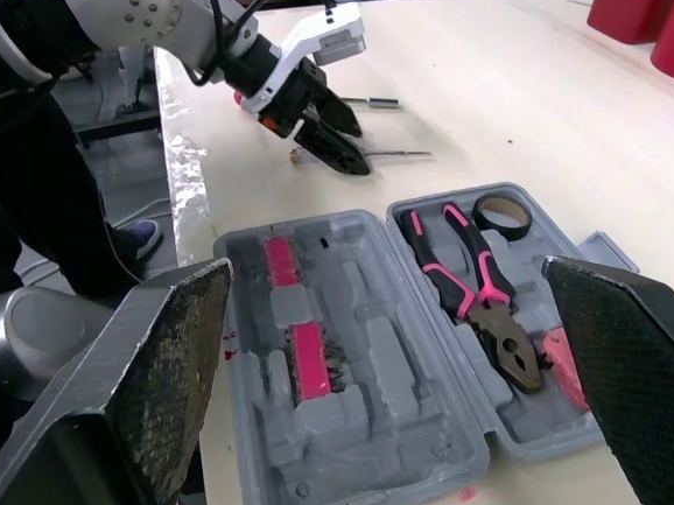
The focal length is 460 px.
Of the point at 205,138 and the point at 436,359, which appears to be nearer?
the point at 436,359

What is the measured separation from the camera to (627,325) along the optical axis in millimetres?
71

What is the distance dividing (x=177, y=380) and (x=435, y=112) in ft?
1.490

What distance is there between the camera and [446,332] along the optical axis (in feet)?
0.886

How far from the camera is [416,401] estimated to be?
0.810ft

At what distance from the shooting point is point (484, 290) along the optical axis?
0.287 m

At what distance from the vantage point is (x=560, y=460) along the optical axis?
0.233m

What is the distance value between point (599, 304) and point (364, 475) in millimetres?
183

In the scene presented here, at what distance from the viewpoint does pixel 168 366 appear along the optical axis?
2.67 inches

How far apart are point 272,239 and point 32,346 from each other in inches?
8.70

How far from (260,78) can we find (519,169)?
237 millimetres

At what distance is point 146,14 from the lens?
292 millimetres

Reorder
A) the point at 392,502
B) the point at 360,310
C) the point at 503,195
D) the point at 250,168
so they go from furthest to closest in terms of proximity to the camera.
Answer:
the point at 250,168 > the point at 503,195 > the point at 360,310 > the point at 392,502

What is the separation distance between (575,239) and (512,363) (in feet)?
0.451

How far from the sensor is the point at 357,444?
0.237 m

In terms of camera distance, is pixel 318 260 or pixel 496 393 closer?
pixel 496 393

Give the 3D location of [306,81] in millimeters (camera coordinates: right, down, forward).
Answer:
(-25, -136, 359)

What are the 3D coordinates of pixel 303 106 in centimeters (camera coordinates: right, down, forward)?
(-2.7, -11.8, 36.8)

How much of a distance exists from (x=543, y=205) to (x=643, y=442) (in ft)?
1.083

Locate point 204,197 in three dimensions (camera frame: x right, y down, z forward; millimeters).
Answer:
(-114, -47, 392)

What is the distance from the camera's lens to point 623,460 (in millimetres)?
74

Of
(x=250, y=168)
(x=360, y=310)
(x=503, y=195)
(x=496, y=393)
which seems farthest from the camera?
(x=250, y=168)
